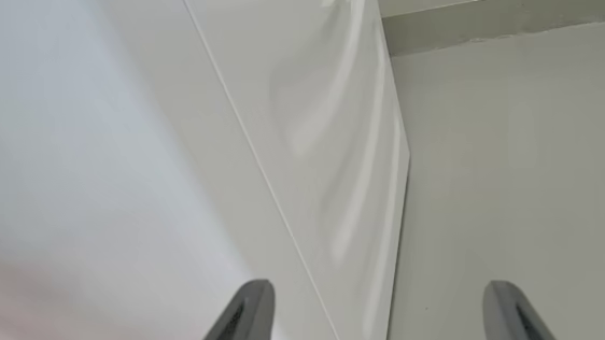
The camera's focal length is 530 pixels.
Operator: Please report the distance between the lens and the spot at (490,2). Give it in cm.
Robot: Roughly 96 cm
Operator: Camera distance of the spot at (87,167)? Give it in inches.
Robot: Roughly 9 in
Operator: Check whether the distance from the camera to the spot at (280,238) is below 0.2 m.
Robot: No
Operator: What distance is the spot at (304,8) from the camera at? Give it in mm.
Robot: Roughly 370 mm
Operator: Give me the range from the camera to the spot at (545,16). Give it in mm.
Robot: Roughly 941 mm
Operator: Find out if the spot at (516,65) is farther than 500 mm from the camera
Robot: Yes
